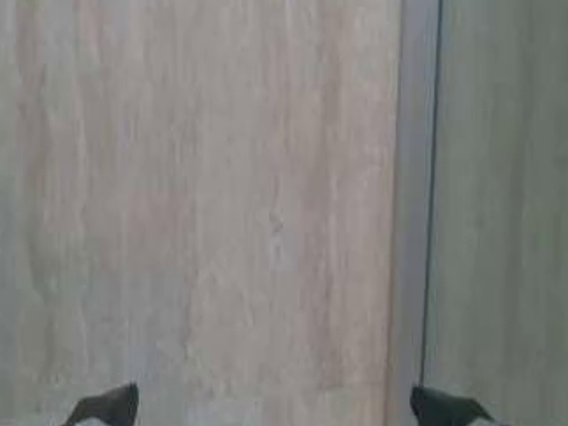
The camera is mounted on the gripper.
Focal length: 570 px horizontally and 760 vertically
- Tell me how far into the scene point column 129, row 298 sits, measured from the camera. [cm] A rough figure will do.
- Somewhere near 64 cm.
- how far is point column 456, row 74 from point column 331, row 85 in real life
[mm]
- My estimate is 138 mm.
